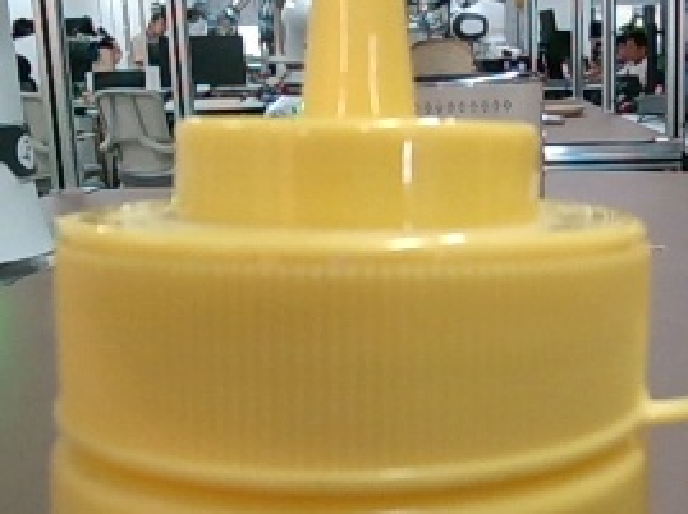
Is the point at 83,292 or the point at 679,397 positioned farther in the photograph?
the point at 679,397

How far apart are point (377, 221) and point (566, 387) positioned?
0.021 metres

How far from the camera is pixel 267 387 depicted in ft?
0.251

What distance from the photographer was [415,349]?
75 mm

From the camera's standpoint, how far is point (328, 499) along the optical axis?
0.253 feet

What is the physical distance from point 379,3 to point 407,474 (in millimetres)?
46

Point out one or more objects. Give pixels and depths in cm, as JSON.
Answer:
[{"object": "bottle", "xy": [359, 507], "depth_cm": 7.7}]

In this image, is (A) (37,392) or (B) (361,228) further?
(A) (37,392)

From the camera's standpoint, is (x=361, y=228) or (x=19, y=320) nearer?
(x=361, y=228)

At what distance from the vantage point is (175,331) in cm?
7.9

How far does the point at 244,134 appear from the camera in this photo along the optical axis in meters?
0.084

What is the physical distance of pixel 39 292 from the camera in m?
0.945

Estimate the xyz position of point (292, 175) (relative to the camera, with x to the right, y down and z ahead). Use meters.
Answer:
(-0.004, -0.007, 0.083)

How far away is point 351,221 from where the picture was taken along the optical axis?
0.082 meters

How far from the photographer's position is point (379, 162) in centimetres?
8.2

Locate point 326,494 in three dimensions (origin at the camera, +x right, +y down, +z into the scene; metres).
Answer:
(-0.001, 0.018, 0.077)
